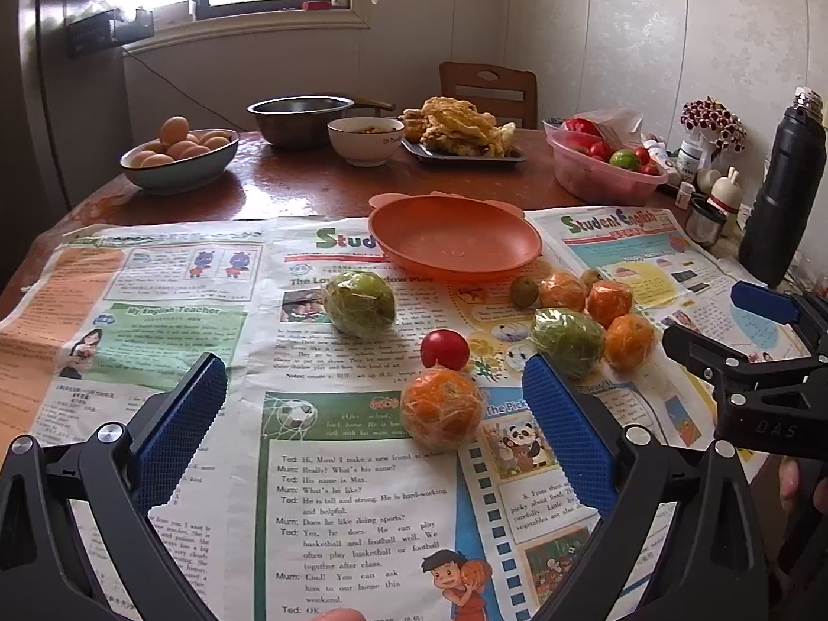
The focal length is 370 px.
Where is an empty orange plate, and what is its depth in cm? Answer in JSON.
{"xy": [456, 242], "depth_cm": 34.2}
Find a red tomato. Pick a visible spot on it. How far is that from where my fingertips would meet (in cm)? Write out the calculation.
Where the fingertips would meet: pixel (372, 354), depth ~ 13.1 cm
Red tomato: pixel (444, 349), depth ~ 20.6 cm
Forward = object depth - fingertip depth = 20.6 - 13.1 = 7.5 cm
Right of the fingertips ~ 4.2 cm
Down from the fingertips ~ 1.8 cm
Distance = sqrt(forward**2 + right**2 + down**2) = sqrt(7.5**2 + 4.2**2 + 1.8**2) = 8.8 cm
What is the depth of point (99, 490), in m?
0.044
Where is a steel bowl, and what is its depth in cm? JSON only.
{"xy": [299, 119], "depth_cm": 54.1}
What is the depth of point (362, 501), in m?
0.146
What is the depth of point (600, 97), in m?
0.945
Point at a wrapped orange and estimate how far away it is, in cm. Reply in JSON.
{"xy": [442, 409], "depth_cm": 16.1}
